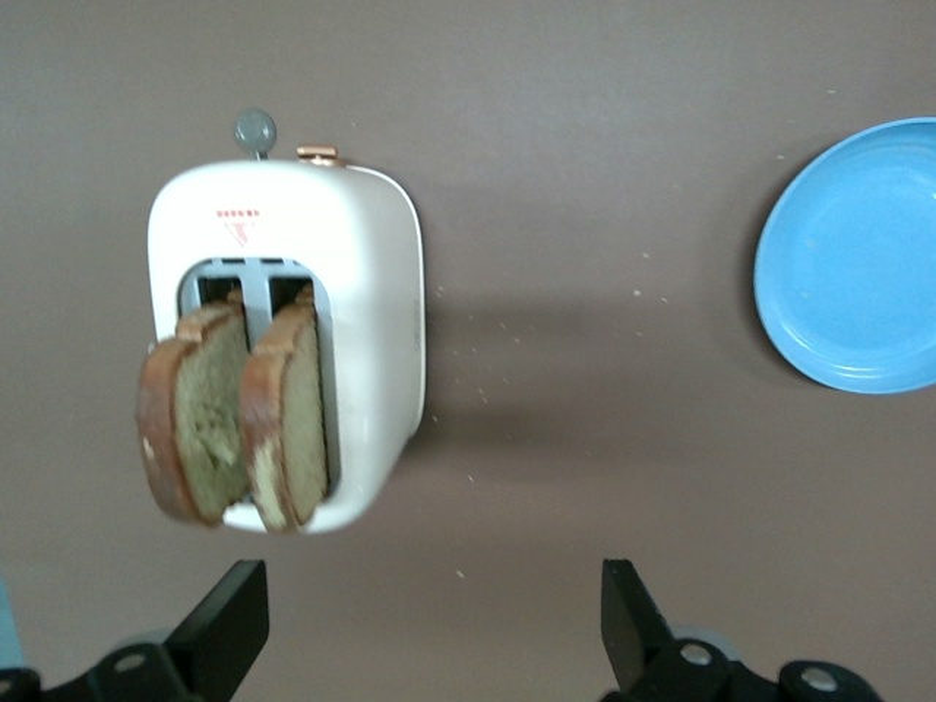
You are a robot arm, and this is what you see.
The distance separating the slice located at (190, 376) from the fingertips is 7 inches.
The left-right offset of the blue plate located at (846, 249) with respect to the end effector is 11 inches to the right.
In the eye-in-hand camera, the up/down gap between the gripper's aim and the blue plate located at (846, 249) is 5 inches up.
